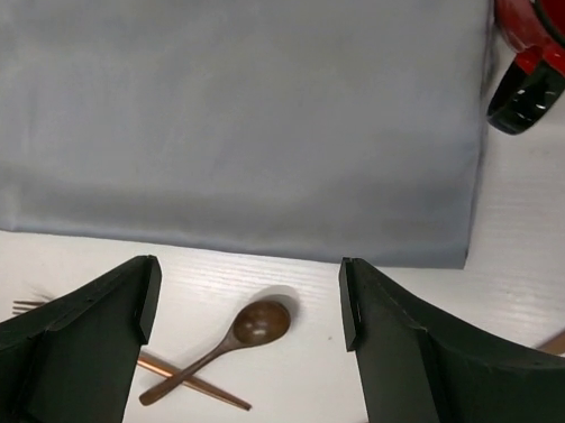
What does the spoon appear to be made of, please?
The spoon appears to be made of dark brown wood.
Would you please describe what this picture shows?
An open black gripper is above a white surface with a brown spoon, a fork, a large grey cloth and part of a red and black mug.
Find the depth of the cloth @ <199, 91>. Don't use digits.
Eleven inches
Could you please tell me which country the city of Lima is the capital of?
Peru
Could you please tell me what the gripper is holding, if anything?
The gripper isn't holding anything; its jaws are open.
